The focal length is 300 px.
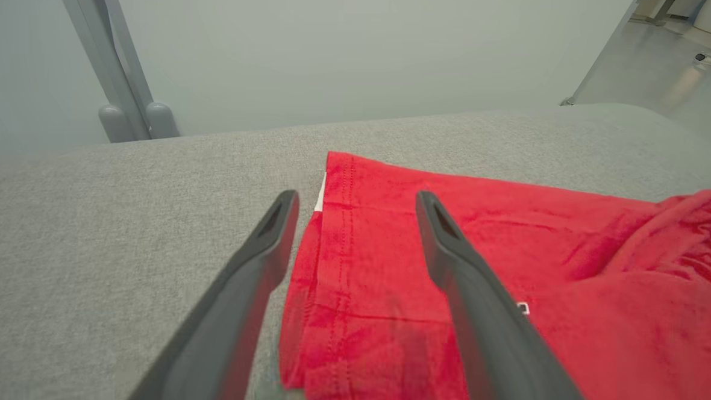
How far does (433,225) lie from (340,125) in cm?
23.2

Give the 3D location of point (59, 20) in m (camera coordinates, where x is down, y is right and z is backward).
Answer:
(-0.237, -0.390, -0.342)

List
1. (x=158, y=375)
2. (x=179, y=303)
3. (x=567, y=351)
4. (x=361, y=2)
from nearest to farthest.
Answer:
(x=158, y=375) < (x=567, y=351) < (x=179, y=303) < (x=361, y=2)

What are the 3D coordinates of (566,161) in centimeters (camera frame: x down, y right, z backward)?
(-3.8, 20.4, -28.3)

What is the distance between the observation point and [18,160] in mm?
204

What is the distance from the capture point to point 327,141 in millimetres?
266

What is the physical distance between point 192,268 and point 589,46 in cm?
84.3

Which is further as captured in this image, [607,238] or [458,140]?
[458,140]

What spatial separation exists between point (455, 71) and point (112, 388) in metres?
0.649

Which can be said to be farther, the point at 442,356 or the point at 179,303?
the point at 179,303

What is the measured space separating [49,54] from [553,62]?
35.58 inches

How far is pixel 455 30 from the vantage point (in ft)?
1.694

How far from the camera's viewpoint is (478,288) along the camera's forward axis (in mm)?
68

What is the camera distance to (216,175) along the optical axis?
0.213m

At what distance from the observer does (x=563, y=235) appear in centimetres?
18.9

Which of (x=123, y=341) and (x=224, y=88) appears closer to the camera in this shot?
(x=123, y=341)

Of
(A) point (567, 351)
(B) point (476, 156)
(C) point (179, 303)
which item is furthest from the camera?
(B) point (476, 156)

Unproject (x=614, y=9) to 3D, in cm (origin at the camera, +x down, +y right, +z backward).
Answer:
(-38.8, 52.9, -56.4)

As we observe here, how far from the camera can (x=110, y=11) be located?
36.1cm

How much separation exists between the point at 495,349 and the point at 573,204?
19.6cm

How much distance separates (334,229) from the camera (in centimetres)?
17.3

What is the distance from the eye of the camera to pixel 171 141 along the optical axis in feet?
0.810

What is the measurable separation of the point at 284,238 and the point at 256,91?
48.9 cm
